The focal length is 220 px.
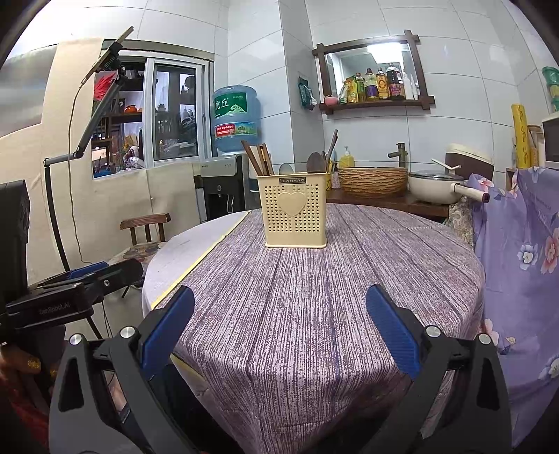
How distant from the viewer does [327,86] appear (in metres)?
1.244

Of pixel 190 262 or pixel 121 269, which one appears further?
pixel 190 262

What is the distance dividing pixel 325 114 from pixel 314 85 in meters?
0.222

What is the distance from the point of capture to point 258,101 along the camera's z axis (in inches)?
44.67

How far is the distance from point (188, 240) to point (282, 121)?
883 mm

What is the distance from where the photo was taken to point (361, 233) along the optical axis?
0.503 m

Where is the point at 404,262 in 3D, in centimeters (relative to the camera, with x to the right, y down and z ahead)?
(22.6, 6.7, 34.2)

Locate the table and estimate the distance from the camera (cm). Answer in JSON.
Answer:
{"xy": [314, 297], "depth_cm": 28.1}

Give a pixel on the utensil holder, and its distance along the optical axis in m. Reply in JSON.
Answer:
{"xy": [295, 210], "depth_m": 0.434}

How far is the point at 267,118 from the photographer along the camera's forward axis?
116.6cm

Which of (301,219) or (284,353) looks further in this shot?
(301,219)

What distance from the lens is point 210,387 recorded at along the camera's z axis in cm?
18.7

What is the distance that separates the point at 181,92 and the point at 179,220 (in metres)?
0.829

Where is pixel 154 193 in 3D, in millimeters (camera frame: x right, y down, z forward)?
(-669, -171, 1004)

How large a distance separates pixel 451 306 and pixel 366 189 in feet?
2.628

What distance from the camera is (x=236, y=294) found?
11.88 inches

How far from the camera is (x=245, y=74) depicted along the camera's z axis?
1159mm

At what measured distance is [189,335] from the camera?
21.4 cm
